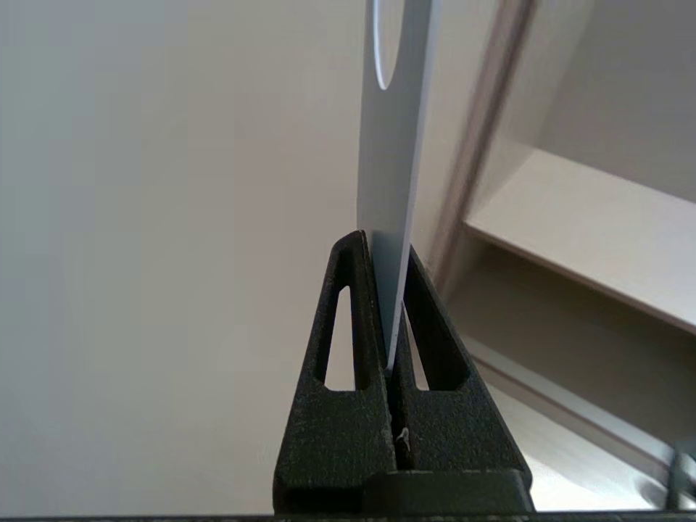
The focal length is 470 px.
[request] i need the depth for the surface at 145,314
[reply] Close to 13.4 in.
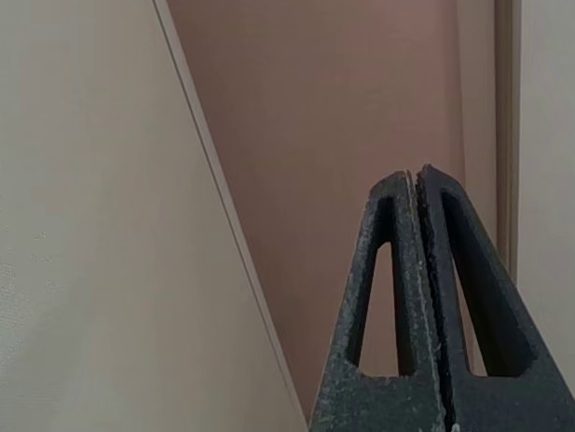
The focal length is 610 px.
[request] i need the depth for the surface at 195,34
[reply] Close to 23.8 in.
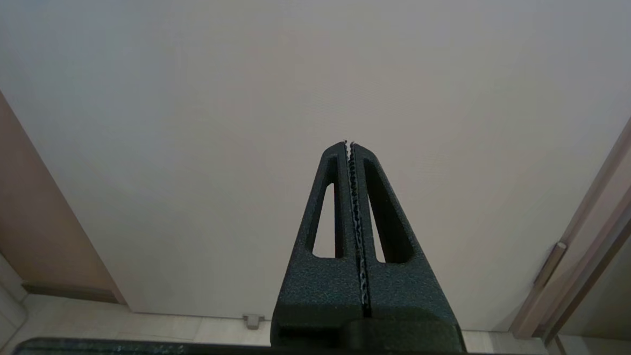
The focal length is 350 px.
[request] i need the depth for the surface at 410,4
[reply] Close to 15.7 in.
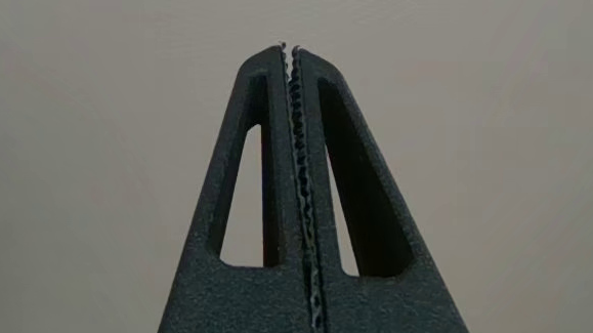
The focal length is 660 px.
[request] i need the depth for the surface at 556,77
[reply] Close to 20.9 in.
